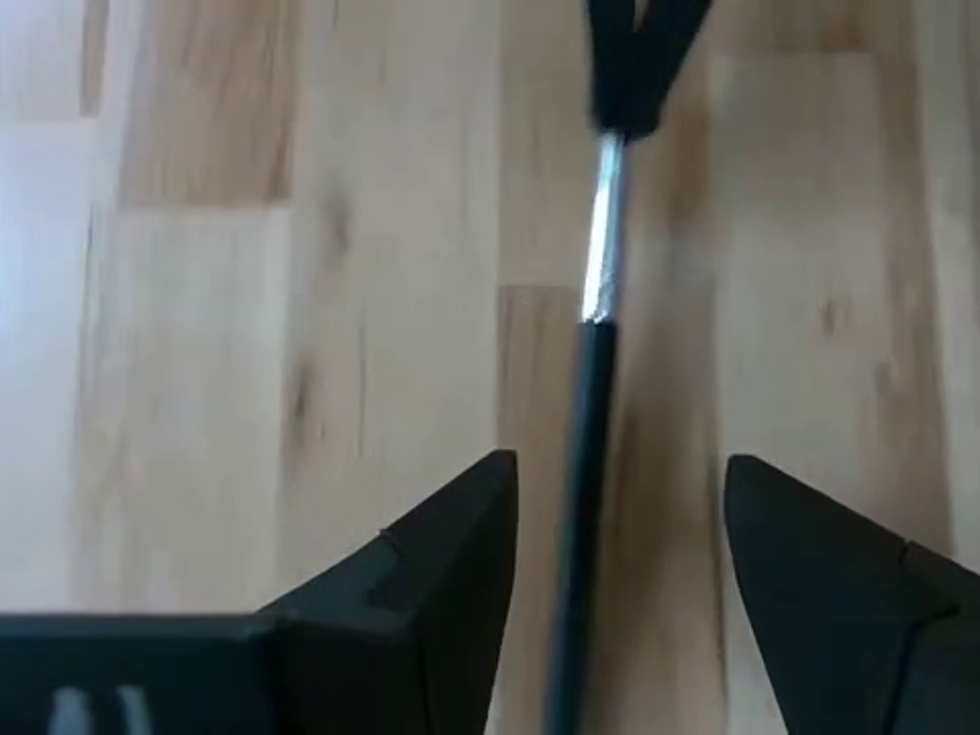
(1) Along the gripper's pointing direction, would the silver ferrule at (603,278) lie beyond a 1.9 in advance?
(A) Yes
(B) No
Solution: (B) No
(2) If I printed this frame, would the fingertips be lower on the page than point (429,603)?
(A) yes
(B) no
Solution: (B) no
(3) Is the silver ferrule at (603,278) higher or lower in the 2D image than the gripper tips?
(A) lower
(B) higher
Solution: (B) higher
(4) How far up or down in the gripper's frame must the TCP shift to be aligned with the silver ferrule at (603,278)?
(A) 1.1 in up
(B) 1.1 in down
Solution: (A) 1.1 in up
